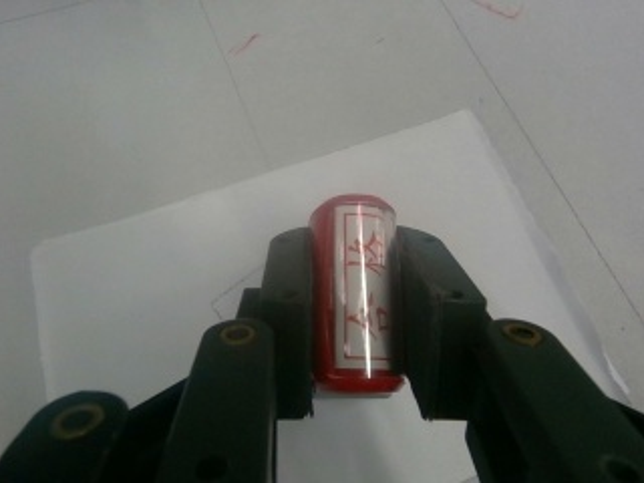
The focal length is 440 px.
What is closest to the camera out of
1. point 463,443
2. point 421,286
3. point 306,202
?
point 421,286

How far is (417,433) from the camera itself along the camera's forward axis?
4.84 inches

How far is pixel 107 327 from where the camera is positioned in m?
0.126

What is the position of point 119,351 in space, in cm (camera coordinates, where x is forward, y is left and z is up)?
(12.4, 5.8, -3.1)

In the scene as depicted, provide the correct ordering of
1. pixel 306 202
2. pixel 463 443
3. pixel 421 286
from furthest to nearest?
pixel 306 202 > pixel 463 443 > pixel 421 286

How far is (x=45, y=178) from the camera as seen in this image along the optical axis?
0.462ft

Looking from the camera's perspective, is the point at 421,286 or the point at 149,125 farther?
the point at 149,125

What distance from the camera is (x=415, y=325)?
0.084 m

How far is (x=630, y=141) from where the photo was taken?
0.162 metres

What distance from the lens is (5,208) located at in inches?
5.38

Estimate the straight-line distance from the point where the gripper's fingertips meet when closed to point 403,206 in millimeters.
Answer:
43

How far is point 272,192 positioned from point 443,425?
87 millimetres

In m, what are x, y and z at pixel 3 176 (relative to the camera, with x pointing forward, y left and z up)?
(0.140, 0.104, 0.021)

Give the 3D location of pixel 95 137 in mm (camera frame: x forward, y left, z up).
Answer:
(147, 77, 35)

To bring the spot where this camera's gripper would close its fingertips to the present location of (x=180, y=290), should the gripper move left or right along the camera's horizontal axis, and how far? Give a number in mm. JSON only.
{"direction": "left", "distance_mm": 49}

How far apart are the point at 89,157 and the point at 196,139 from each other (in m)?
0.036

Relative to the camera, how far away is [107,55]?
0.517ft

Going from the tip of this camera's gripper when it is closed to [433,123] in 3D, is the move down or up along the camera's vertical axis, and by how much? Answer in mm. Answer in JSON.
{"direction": "up", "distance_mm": 48}

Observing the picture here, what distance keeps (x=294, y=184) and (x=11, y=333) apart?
0.314ft

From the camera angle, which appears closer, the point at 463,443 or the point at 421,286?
the point at 421,286

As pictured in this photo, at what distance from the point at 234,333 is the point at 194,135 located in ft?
0.320

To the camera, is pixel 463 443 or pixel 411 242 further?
pixel 463 443

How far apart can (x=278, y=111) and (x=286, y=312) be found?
0.324ft

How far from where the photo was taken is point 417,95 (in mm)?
162

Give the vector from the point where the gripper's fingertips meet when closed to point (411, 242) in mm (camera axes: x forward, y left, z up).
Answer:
(-16, -13, 6)

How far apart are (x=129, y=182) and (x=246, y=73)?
58 millimetres

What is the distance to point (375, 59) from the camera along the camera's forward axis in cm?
16.6
